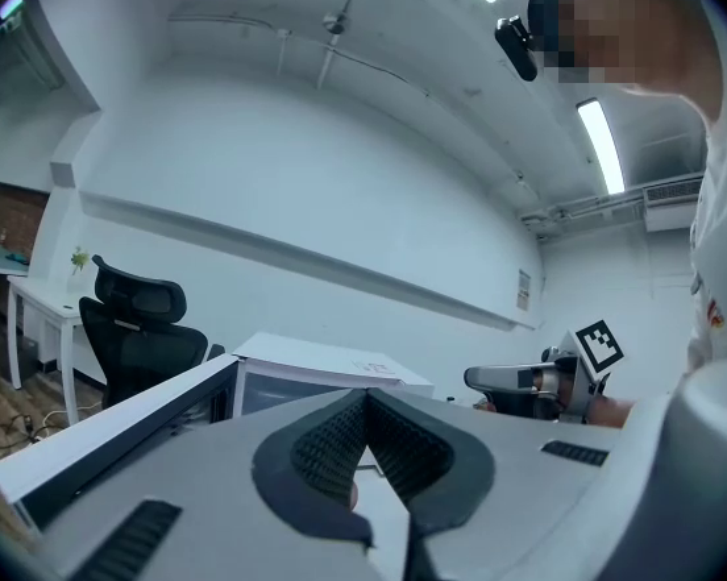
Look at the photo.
1. How far away from the viewer does the spot at pixel x=275, y=301 sit?
1.37 m.
2. If I'm looking through this camera, how far away is the spot at pixel x=235, y=307?
1.26 m.
3. Given 0.87 m, is the spot at pixel x=294, y=347 nearer the camera than that? Answer yes or no.
Yes.
4. What distance is the spot at pixel x=350, y=131 from the camera at?
1.50 m.
5. Is the spot at pixel x=532, y=306 more than 6 m from where the picture was taken? Answer yes or no.
No.
6. Distance from camera to the spot at pixel x=265, y=262: does it exceed 0.7 m? Answer yes or no.
Yes.
7. How far does the spot at pixel x=206, y=244 lie from the point of view of this shot?
1.19 m.
